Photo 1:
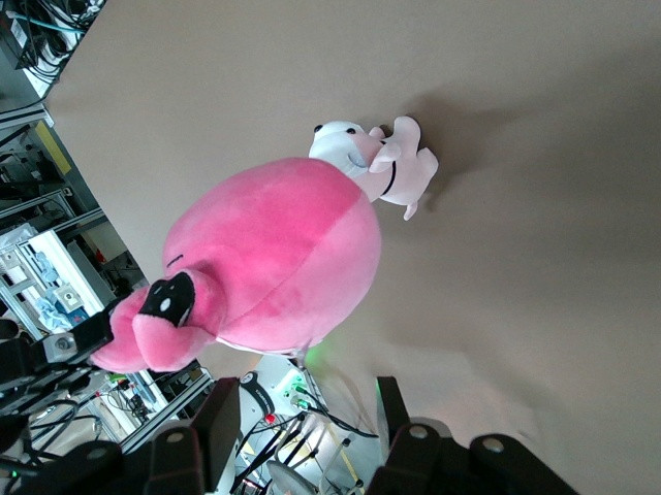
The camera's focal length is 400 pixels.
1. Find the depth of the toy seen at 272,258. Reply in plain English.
The toy seen at 272,258 sits 279 mm from the camera.
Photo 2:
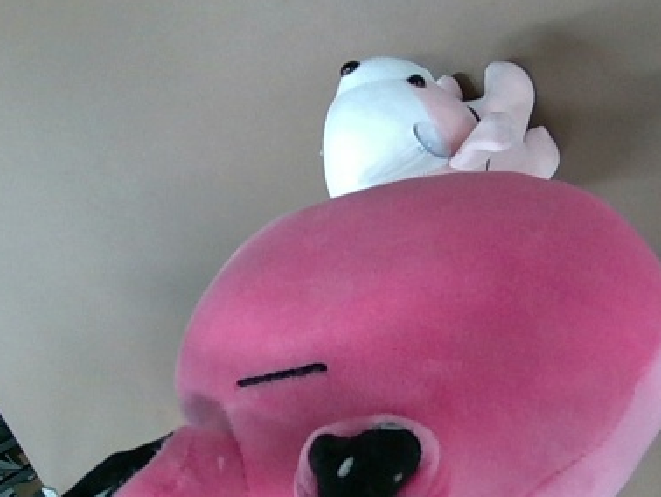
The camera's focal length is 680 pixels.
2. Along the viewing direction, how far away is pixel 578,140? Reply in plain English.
From the viewpoint of this photo, pixel 578,140 is 491 mm away.
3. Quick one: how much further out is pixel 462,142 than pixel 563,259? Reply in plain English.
Compared with pixel 563,259, pixel 462,142 is farther from the lens by 219 mm.
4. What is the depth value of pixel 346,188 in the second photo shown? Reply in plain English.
Looking through the camera, pixel 346,188 in the second photo shown is about 417 mm away.
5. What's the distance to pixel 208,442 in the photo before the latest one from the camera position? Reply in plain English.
The range from the camera to pixel 208,442 in the photo before the latest one is 119 mm.
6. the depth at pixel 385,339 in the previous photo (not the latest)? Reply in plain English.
The depth of pixel 385,339 in the previous photo (not the latest) is 851 mm.
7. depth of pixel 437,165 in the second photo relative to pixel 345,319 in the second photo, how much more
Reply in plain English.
Pixel 437,165 in the second photo is farther from the camera than pixel 345,319 in the second photo by 199 mm.
